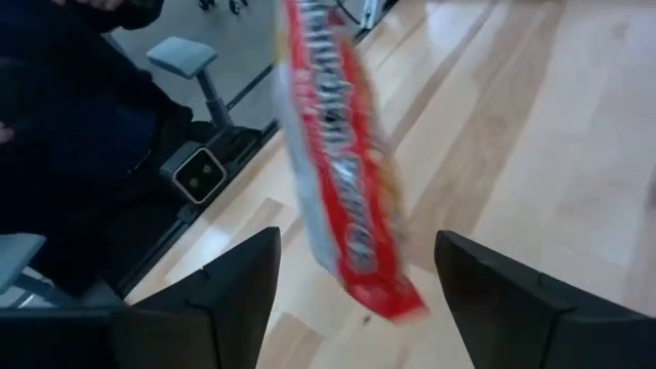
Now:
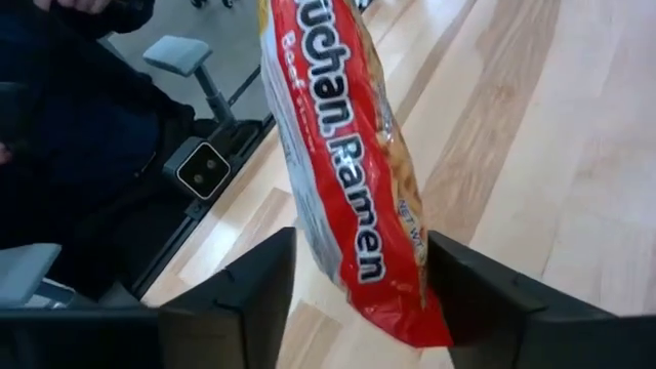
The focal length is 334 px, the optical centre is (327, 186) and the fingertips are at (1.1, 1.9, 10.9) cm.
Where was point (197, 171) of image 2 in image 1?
[193, 175]
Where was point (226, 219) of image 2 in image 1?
[217, 225]
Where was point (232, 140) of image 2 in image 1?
[230, 147]
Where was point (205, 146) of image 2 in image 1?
[203, 151]
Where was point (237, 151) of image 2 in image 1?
[234, 158]
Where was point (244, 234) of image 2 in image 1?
[235, 240]
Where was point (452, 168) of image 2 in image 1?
[443, 192]
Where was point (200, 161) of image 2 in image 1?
[197, 165]
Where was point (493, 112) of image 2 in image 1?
[485, 141]
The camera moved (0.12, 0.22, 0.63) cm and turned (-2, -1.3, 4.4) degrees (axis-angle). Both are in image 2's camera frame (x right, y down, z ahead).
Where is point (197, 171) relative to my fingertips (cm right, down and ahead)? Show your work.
In image 1: (193, 175)
Lens distortion: small
With the camera's turn undone = (193, 175) rotated by (2, 1.3, -4.4) degrees = (201, 173)
Disparity in x = 201 - 197 = 4 px, too small to triangulate
Depth by eye ≈ 30.9 cm
Right of the camera = (x - centre x) · depth / focal length = (197 - 327) · 30.9 / 334 = -12.0 cm
Down from the camera = (y - centre y) · depth / focal length = (171 - 186) · 30.9 / 334 = -1.4 cm
Offset = (right, down, depth) - fingertips = (-12.0, -1.4, 30.9) - (1.1, 1.9, 10.9) = (-13.1, -3.3, 20.0) cm
Would the fingertips close on that exact spot? no
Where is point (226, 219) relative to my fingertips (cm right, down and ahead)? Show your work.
In image 1: (217, 225)
Lens distortion: small
With the camera's turn undone = (217, 225) rotated by (2, 1.3, -4.4) degrees = (229, 221)
Disparity in x = 229 - 226 = 3 px, too small to triangulate
Depth by eye ≈ 31.4 cm
Right of the camera = (x - centre x) · depth / focal length = (226 - 327) · 31.4 / 334 = -9.5 cm
Down from the camera = (y - centre y) · depth / focal length = (219 - 186) · 31.4 / 334 = 3.1 cm
Offset = (right, down, depth) - fingertips = (-9.5, 3.1, 31.4) - (1.1, 1.9, 10.9) = (-10.6, 1.2, 20.5) cm
Would the fingertips close on that exact spot? no
